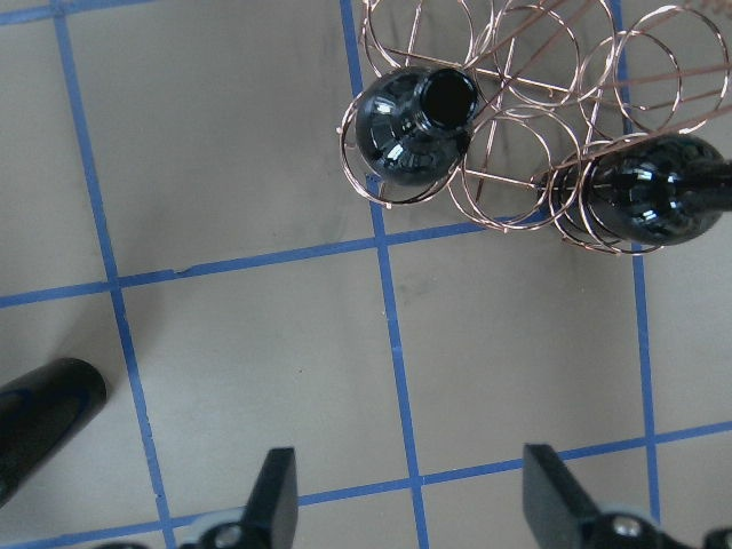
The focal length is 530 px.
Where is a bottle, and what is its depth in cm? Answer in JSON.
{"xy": [415, 113], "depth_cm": 23.5}
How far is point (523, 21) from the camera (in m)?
0.465
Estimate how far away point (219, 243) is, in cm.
47.8
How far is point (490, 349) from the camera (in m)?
0.505
